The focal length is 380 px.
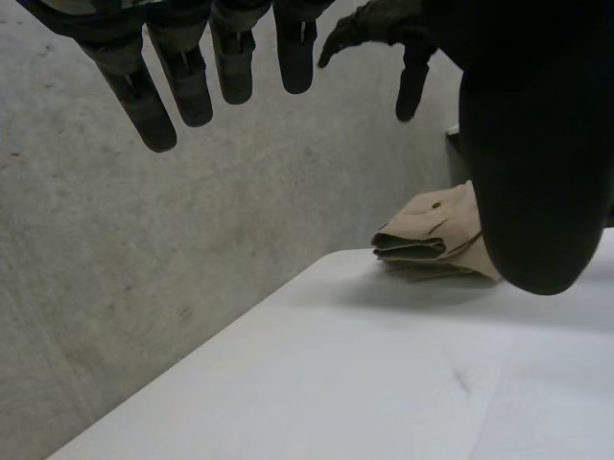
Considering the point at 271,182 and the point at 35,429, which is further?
the point at 271,182

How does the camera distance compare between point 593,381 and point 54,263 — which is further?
point 54,263

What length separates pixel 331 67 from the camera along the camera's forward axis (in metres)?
1.126

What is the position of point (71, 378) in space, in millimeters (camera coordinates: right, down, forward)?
(-367, 225, 579)

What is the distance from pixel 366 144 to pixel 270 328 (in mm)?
745

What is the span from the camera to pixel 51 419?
556 millimetres

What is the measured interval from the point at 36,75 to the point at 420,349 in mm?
698

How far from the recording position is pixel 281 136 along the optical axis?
0.952m

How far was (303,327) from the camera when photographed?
2.152 feet

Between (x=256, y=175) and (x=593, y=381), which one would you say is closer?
(x=593, y=381)

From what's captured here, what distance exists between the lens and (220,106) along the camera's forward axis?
2.693ft

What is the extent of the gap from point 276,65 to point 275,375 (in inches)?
29.87

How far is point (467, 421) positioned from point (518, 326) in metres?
0.165

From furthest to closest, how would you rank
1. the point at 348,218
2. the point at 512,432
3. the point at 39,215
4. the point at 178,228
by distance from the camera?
the point at 348,218
the point at 178,228
the point at 39,215
the point at 512,432

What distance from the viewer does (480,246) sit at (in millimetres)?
573

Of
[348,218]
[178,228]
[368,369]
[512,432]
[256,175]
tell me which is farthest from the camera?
[348,218]

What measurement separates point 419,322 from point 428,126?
122.1 centimetres

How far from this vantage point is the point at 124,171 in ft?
2.177

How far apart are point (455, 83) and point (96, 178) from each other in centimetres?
173.1

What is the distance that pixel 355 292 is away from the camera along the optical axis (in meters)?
0.716

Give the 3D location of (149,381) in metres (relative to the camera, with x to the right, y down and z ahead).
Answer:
(-0.281, 0.264, 0.662)

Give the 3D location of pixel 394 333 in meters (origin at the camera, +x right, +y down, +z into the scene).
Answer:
(0.123, 0.144, 0.535)

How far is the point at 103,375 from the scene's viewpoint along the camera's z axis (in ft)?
2.005
